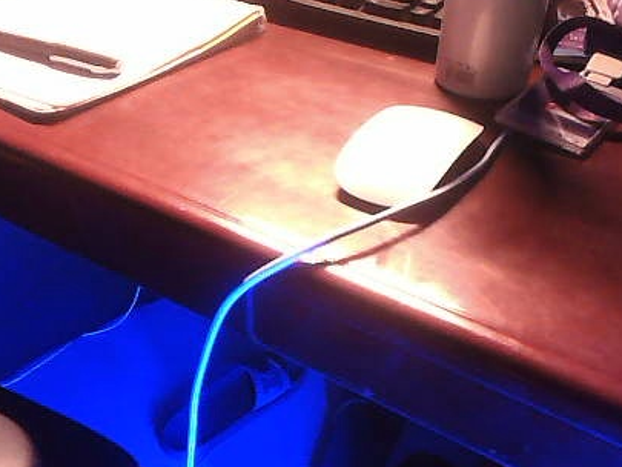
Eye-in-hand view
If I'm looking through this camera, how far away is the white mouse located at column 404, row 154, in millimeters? 380 mm
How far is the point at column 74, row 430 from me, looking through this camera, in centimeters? 56.7 cm
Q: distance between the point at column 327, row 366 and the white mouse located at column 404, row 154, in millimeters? 124 mm
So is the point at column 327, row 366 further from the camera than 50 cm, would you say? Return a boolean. false
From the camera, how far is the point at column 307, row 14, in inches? 22.4 in
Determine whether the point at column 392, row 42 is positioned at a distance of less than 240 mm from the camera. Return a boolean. false
